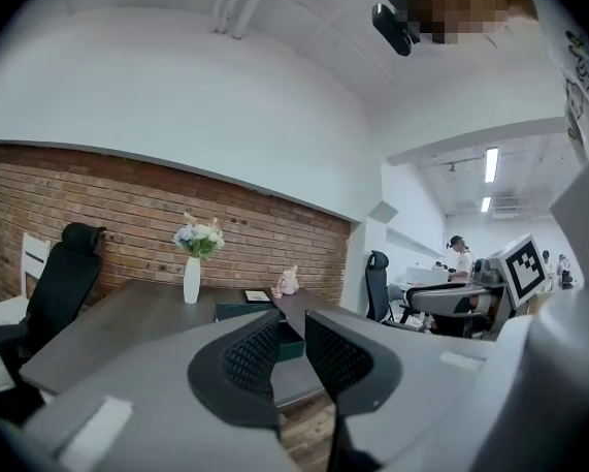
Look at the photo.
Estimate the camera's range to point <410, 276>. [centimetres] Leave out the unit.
206.7
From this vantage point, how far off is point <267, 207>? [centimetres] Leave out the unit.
108.9
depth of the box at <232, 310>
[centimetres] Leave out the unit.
51.0
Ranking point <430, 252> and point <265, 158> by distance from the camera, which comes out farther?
point <430, 252>
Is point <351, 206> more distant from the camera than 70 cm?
Yes
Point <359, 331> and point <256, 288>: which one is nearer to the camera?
point <359, 331>
